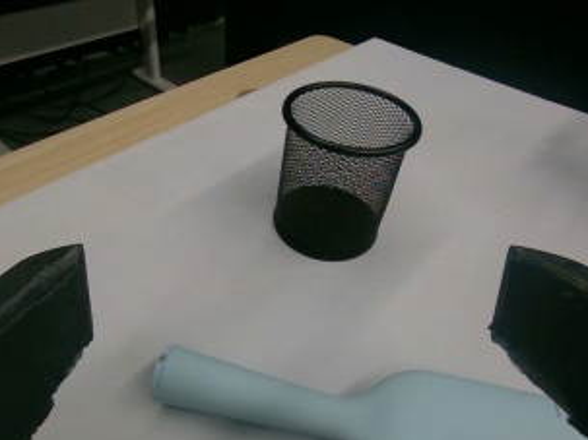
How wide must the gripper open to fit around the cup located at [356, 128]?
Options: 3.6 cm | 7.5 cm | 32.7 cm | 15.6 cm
7.5 cm
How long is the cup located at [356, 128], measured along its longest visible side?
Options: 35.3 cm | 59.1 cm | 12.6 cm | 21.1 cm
12.6 cm
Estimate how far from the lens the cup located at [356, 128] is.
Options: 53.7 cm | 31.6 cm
31.6 cm
